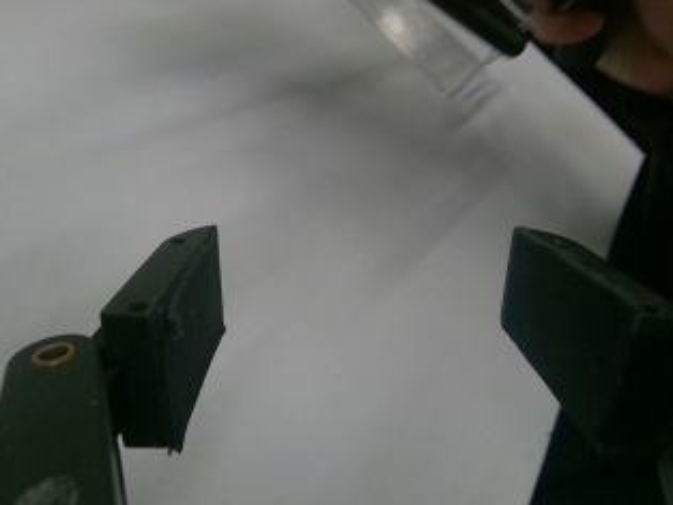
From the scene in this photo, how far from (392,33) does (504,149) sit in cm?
12.4

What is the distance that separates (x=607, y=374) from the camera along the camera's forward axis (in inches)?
3.05

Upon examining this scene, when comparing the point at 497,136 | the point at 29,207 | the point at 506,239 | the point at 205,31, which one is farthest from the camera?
the point at 497,136

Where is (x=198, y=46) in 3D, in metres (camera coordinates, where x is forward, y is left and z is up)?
(0.246, 0.074, 0.110)

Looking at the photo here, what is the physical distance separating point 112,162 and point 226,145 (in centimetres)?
5.5

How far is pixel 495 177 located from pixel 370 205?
126 millimetres

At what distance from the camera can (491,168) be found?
0.34 meters

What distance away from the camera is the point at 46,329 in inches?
5.67

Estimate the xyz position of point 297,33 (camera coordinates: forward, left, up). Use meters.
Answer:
(0.299, 0.025, 0.141)

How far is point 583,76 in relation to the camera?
534mm

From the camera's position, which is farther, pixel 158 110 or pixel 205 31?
pixel 205 31

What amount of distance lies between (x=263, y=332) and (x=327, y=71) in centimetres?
18.5

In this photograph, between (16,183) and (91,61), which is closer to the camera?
(16,183)

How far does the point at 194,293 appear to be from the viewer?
0.09 m

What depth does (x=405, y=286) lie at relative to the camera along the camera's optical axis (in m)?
0.23

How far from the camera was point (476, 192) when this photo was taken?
0.31 m

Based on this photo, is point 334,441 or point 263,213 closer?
point 334,441

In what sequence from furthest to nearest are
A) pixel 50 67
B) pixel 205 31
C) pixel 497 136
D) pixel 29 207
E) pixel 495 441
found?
1. pixel 497 136
2. pixel 205 31
3. pixel 495 441
4. pixel 50 67
5. pixel 29 207

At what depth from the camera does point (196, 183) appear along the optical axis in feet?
0.66

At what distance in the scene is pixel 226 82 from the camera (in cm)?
24.3

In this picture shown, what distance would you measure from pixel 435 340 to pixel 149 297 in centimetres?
17.7

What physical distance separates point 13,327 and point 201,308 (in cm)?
9.1

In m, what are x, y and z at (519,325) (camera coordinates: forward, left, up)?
(0.106, -0.041, -0.016)
